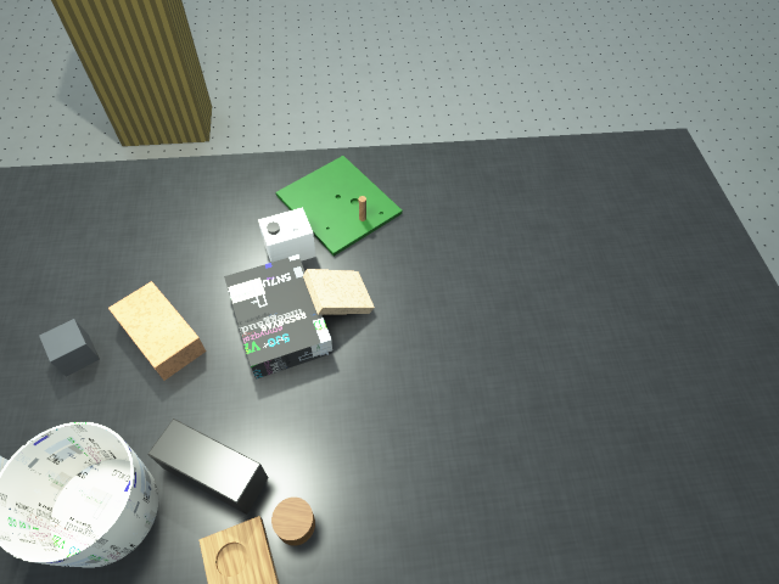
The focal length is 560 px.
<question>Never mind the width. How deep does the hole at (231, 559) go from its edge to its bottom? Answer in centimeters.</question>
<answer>0.7 centimetres.</answer>
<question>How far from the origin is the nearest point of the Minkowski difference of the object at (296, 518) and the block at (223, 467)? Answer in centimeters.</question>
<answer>3.1 centimetres.</answer>
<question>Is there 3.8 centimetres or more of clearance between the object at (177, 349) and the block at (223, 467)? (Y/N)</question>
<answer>Y.</answer>
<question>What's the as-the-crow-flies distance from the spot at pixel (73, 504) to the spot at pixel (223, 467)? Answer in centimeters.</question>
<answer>17.9 centimetres.</answer>
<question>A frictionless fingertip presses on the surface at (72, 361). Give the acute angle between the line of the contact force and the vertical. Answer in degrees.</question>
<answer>90°.</answer>
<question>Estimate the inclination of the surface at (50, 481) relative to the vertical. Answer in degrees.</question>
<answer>5°.</answer>
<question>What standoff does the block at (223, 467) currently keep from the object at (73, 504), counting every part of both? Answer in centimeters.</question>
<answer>0.8 centimetres.</answer>
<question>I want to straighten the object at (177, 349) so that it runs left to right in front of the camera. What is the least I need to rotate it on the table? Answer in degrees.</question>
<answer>47°.</answer>
